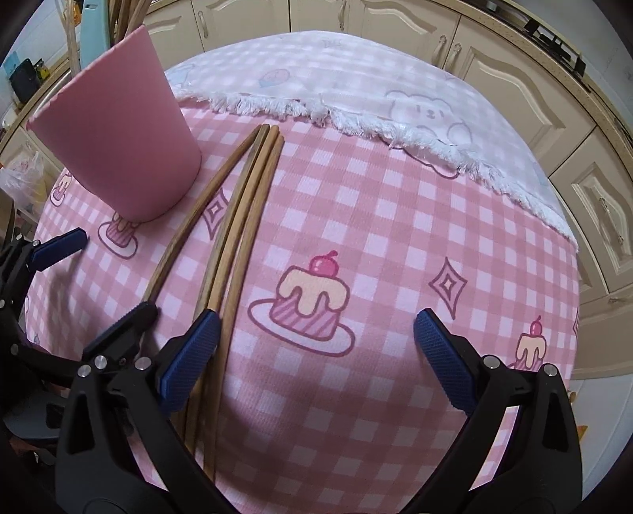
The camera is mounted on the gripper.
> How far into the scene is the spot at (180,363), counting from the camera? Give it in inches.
2.7 in.
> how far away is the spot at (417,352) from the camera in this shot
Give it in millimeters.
111 mm.
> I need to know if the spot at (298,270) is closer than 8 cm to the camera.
No.
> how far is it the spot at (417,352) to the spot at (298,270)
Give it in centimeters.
7.7 cm.
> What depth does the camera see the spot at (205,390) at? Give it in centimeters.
10.1 cm.
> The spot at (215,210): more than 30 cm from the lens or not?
No.
